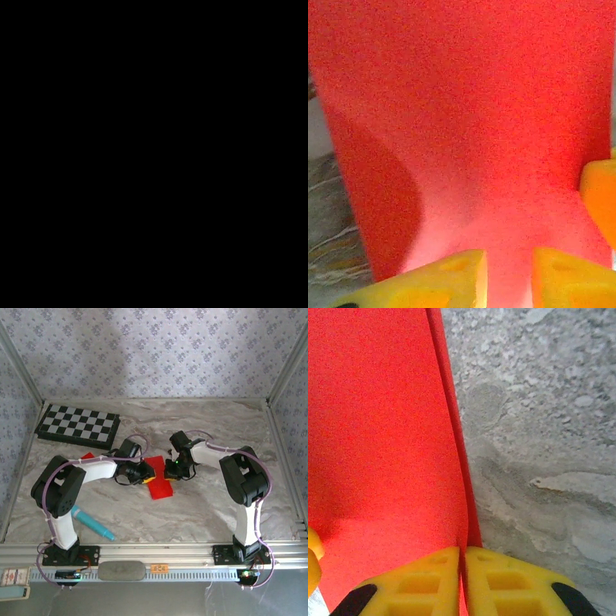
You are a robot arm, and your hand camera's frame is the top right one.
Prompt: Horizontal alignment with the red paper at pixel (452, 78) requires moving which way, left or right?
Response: left

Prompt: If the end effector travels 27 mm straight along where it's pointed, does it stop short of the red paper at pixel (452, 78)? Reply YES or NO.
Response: NO

